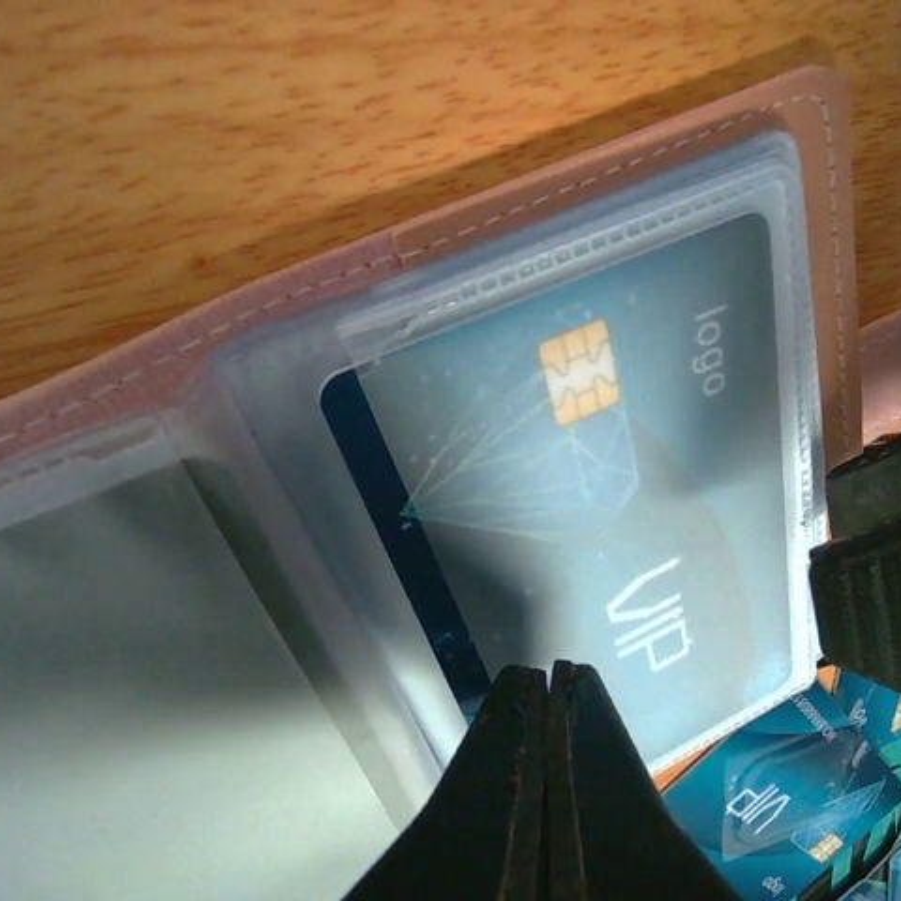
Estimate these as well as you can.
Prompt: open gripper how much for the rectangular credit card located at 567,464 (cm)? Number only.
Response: 5.4

